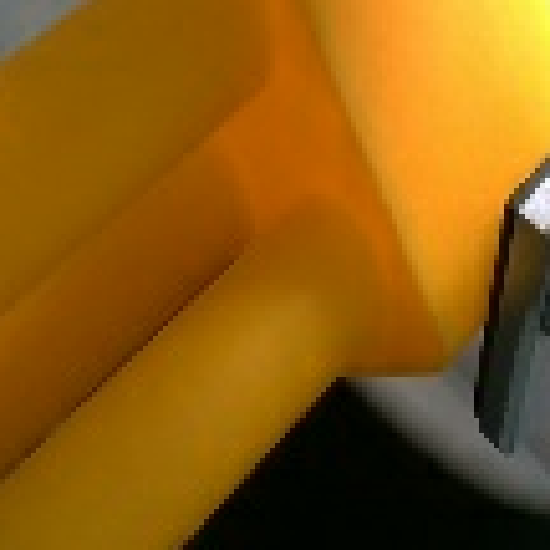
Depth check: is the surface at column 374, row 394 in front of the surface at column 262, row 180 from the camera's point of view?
No.
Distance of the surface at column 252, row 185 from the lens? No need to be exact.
The surface at column 252, row 185 appears at a camera distance of 13 cm.
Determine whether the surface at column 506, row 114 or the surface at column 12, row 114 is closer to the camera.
Of the surface at column 506, row 114 and the surface at column 12, row 114, the camera is closer to the surface at column 12, row 114.
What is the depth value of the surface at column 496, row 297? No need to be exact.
The camera sees the surface at column 496, row 297 at a depth of 12 cm.
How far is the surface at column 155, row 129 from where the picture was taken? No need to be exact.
Relative to the camera, the surface at column 155, row 129 sits at a depth of 11 cm.
